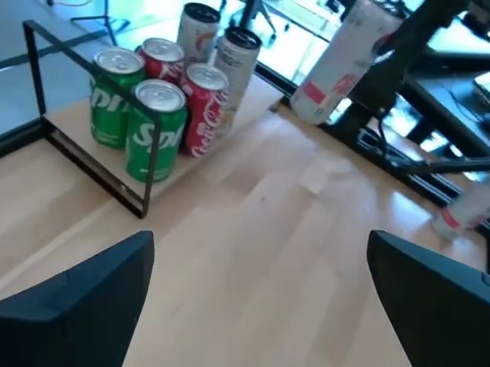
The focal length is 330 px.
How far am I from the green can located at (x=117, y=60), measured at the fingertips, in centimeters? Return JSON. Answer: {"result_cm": 34.7}
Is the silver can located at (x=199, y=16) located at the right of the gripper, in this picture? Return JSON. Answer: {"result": false}
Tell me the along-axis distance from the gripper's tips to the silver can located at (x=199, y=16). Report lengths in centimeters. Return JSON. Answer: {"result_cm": 39.5}
